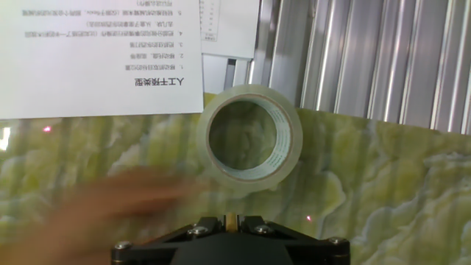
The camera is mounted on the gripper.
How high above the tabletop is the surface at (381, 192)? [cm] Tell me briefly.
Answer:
Its height is 0.0cm.
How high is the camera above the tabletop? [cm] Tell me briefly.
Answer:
It's 36.1cm up.
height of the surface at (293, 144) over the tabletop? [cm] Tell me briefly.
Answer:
It's 6.0cm up.
